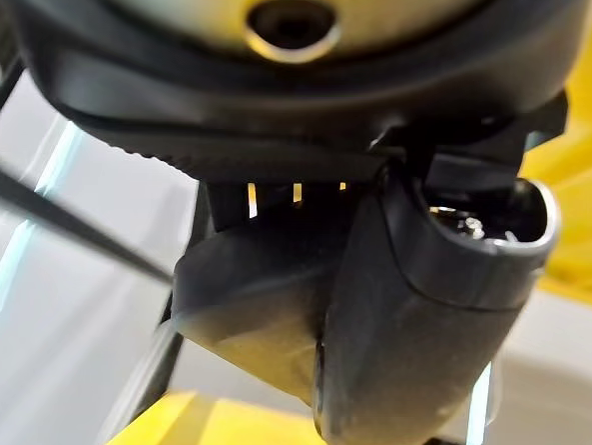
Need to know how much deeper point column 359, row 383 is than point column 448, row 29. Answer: 31 millimeters.
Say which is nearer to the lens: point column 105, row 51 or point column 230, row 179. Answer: Point column 105, row 51.
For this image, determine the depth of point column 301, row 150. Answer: 63 millimeters.
